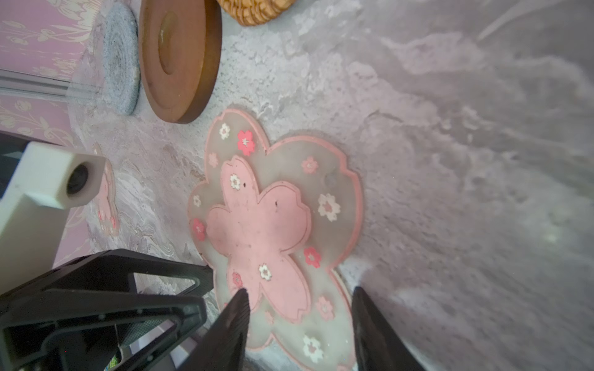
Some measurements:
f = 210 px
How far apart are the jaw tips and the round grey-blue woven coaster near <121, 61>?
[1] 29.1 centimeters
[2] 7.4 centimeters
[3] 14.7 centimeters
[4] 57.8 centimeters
[1]
